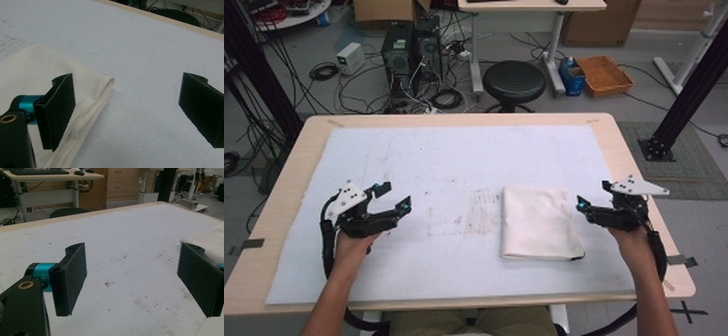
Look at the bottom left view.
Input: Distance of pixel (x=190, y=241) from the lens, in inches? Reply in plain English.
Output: Pixel (x=190, y=241) has a depth from the camera of 13.9 in.
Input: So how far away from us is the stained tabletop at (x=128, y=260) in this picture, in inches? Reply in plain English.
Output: The camera is separated from the stained tabletop at (x=128, y=260) by 11.0 in.
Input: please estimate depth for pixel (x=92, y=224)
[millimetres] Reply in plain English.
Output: In camera coordinates, pixel (x=92, y=224) has a depth of 404 mm.
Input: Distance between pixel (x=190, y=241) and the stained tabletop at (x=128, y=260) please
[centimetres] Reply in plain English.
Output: The distance of pixel (x=190, y=241) from the stained tabletop at (x=128, y=260) is about 17.9 cm.
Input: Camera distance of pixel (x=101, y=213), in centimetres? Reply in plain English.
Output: Pixel (x=101, y=213) lies at roughly 47.5 cm from the camera.
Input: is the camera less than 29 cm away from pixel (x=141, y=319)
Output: yes
